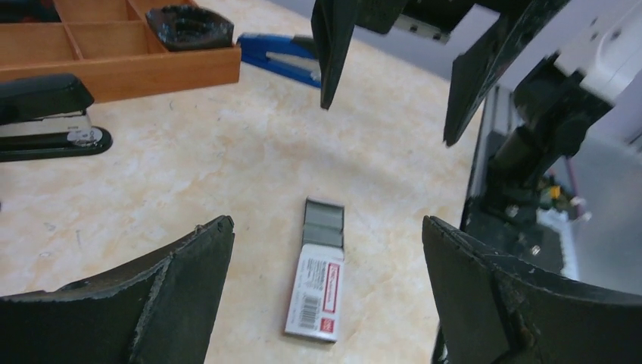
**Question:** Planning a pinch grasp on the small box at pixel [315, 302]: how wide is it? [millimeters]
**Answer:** Maybe 39 millimeters.

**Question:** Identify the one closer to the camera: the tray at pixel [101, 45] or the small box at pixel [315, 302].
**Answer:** Should be the small box.

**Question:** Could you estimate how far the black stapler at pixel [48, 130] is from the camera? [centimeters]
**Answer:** About 28.6 centimeters from the camera.

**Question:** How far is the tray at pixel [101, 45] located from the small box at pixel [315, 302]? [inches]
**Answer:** Just about 15.8 inches.

